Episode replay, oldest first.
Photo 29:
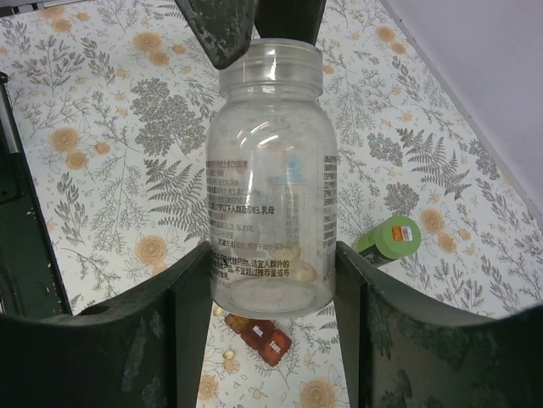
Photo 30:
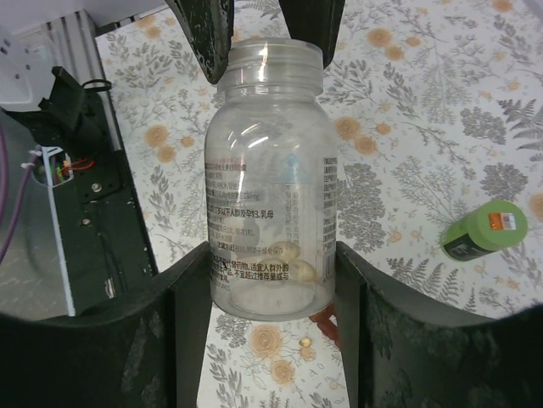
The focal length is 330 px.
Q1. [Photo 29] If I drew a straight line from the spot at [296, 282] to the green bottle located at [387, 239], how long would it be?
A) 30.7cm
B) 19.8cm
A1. A) 30.7cm

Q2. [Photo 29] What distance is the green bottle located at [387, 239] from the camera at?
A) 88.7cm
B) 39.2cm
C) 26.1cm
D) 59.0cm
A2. B) 39.2cm

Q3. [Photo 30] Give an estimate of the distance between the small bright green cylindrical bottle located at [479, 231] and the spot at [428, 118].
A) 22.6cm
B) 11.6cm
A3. A) 22.6cm

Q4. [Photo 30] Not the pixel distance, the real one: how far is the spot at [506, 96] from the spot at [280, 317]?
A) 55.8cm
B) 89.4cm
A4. A) 55.8cm

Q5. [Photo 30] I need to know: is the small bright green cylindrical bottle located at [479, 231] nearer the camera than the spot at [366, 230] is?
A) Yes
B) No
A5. A) Yes

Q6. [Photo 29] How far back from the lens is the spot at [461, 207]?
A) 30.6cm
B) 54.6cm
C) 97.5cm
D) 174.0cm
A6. B) 54.6cm

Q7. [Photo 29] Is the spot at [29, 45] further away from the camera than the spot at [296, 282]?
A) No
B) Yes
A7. B) Yes

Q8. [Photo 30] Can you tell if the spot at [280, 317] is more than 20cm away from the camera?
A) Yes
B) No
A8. B) No

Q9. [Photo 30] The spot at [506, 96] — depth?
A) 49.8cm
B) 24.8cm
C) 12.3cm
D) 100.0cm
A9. A) 49.8cm

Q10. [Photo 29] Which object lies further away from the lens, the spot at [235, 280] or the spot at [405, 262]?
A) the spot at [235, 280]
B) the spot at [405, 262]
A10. B) the spot at [405, 262]

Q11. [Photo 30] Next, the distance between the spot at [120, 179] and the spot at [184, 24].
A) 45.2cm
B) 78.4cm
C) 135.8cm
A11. A) 45.2cm

